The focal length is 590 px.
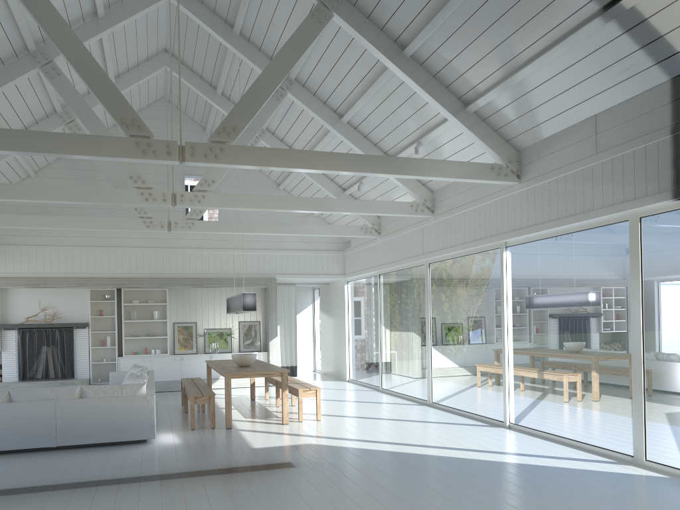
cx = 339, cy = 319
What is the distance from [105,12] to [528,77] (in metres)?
5.69

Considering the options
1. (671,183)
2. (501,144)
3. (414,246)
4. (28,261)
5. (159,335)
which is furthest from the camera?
(159,335)

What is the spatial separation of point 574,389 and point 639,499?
1999 millimetres

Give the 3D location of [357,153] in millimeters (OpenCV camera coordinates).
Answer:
(292, -2755, 9706)

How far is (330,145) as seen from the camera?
10044mm

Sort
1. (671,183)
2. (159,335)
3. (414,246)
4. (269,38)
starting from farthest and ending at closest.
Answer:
(159,335) → (414,246) → (269,38) → (671,183)

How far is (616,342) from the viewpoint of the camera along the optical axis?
583cm

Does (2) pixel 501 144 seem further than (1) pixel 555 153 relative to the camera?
Yes

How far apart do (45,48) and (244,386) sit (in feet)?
24.6

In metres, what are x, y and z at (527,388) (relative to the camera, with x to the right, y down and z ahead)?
(2.32, 0.85, 7.23)

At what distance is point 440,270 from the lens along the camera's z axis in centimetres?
926

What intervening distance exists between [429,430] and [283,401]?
6.71ft

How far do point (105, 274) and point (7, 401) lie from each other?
19.3 feet

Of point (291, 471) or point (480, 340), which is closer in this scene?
point (291, 471)

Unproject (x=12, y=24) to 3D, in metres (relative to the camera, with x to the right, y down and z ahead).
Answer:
(-3.90, -3.50, 6.97)

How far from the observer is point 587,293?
6.21 m

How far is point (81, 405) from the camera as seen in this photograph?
6799 millimetres

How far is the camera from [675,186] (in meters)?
5.06

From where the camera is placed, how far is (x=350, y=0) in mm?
6540

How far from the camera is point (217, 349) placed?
12930 mm

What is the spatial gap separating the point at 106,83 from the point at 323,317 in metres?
10.3

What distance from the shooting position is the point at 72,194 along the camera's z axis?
25.5ft

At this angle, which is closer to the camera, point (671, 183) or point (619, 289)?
point (671, 183)
